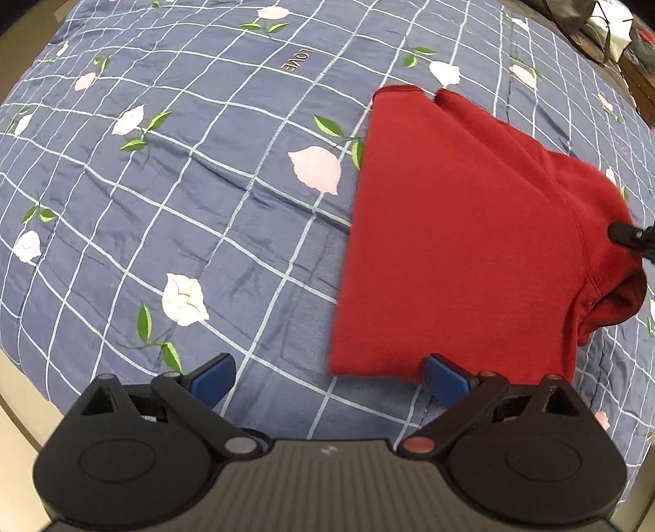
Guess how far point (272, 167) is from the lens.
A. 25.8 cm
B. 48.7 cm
A
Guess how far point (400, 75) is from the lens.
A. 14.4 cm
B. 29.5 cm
B
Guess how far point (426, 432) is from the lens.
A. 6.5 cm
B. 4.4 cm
A
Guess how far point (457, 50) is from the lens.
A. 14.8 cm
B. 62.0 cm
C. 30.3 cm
C
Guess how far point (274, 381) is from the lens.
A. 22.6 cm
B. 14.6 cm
A
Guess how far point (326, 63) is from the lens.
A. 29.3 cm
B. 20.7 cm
A
